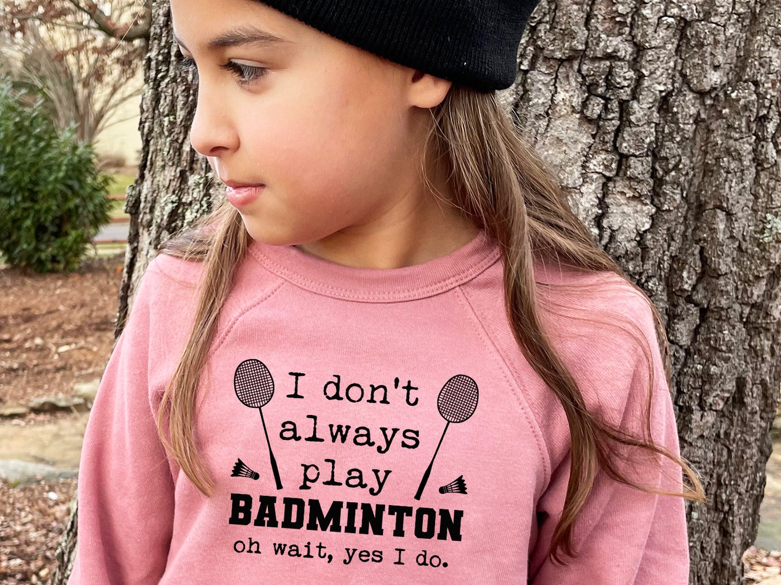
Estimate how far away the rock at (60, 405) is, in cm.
660.5
